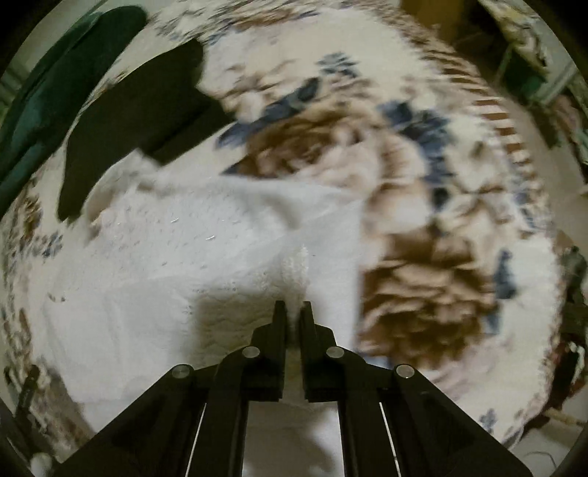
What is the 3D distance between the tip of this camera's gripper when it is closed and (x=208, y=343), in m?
0.078

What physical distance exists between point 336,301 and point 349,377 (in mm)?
103

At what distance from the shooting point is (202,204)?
0.172 metres

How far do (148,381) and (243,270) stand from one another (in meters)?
0.151

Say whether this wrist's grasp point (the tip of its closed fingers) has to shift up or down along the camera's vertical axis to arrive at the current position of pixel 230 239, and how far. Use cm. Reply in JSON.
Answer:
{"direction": "up", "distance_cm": 4.5}

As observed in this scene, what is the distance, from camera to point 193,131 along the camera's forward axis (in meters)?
0.208

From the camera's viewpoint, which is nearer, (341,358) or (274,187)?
(341,358)

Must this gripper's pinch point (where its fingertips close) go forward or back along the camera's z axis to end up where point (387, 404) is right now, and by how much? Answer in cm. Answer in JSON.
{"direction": "back", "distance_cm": 7.3}

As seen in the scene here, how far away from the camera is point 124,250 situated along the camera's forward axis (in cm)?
17.1

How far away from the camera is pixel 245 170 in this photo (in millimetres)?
201

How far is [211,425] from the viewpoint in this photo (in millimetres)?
42

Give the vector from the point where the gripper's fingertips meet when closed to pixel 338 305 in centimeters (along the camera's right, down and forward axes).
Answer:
(3.3, 0.4, 3.3)

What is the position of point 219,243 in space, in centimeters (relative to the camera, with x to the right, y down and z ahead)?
(-5.6, -0.5, 16.7)

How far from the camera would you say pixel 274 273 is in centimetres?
15.8

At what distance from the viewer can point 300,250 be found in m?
0.159

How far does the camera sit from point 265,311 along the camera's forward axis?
156 mm

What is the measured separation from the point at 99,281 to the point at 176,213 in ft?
0.423

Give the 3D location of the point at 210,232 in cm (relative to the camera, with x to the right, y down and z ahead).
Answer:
(-6.3, -1.4, 16.7)

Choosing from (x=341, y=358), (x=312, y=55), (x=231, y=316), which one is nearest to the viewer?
(x=341, y=358)

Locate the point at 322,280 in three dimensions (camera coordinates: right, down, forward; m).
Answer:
(0.022, 0.022, 0.160)

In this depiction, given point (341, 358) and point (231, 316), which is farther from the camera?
point (231, 316)

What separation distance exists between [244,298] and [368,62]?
31.9 centimetres

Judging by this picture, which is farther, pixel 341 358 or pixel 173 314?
pixel 173 314

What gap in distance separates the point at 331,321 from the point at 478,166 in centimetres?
25.0

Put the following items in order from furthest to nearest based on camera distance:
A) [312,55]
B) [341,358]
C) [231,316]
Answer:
[312,55], [231,316], [341,358]

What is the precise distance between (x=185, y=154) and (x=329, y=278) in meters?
0.196

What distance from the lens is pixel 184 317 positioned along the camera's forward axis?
0.524 ft
